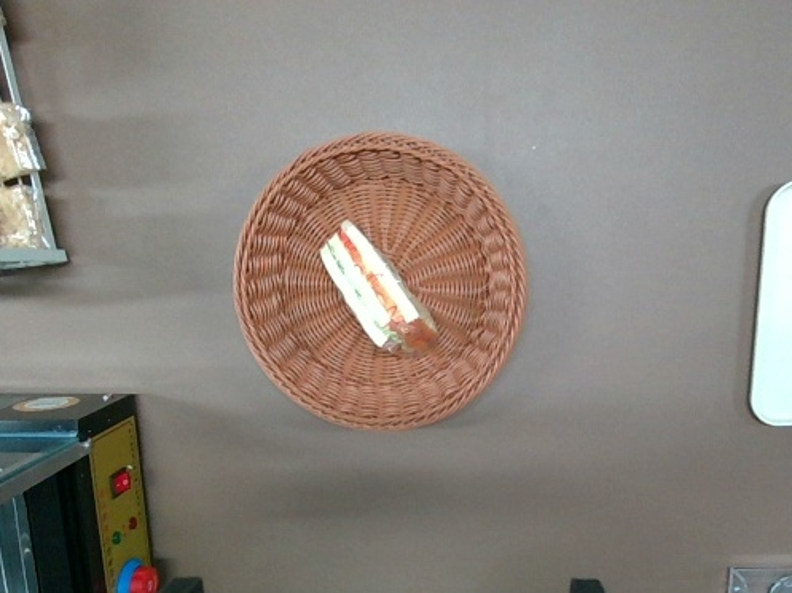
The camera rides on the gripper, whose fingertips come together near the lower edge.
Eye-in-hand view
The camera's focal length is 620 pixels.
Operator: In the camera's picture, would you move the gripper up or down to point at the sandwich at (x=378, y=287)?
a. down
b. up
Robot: b.
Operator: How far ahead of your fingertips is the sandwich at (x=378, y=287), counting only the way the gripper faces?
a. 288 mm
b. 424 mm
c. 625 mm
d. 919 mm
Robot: b.
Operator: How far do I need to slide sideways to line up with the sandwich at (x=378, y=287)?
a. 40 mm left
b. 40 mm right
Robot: a.
